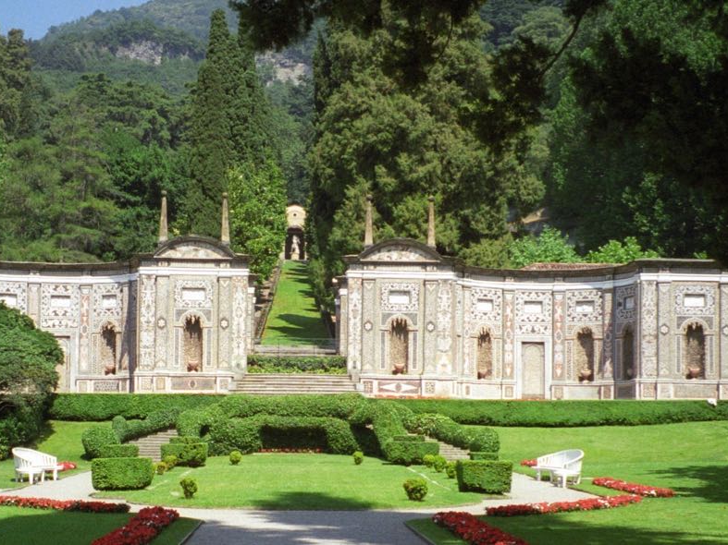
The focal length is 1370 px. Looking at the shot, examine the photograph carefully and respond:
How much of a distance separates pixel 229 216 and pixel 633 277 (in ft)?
86.3

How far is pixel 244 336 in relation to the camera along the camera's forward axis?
5323 centimetres

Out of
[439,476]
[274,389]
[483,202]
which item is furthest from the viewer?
[483,202]

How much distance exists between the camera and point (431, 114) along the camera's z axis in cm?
6326

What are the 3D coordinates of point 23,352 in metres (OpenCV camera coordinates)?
(-10.67, 2.51, 42.85)

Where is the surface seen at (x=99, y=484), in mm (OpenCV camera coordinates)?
(-5825, 4675, 30124)

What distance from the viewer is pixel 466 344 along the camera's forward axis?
179 ft

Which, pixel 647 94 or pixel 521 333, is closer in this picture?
pixel 647 94

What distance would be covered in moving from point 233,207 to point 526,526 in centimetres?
5010

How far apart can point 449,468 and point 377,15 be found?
1719 centimetres

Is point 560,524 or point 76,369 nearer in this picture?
point 560,524

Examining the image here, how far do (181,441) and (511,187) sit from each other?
28.6 m

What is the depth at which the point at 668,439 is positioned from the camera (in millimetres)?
43924

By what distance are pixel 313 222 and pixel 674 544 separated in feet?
194

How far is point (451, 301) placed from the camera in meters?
53.5

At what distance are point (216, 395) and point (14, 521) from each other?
23.1m

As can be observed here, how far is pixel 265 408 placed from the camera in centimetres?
4278

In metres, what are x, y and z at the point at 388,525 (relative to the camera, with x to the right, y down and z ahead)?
(0.44, 4.43, 24.02)

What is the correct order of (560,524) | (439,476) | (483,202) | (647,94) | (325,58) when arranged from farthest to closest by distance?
(325,58), (483,202), (439,476), (560,524), (647,94)

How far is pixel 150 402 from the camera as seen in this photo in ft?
153

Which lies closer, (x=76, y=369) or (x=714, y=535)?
(x=714, y=535)

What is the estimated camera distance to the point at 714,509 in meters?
26.9

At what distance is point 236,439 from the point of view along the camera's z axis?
1629 inches
